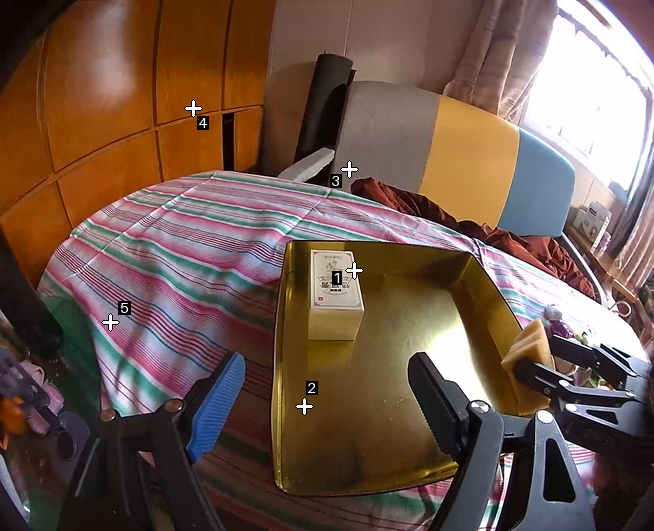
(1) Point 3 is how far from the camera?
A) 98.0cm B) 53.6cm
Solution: A
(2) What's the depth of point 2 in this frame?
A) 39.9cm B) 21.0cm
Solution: B
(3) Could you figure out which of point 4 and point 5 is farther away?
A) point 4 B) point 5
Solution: A
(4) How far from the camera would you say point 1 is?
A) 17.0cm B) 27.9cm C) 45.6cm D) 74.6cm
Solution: B
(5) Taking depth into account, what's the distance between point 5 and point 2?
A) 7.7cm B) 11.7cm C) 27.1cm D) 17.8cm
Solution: C
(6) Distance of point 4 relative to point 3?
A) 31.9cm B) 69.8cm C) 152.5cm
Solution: B
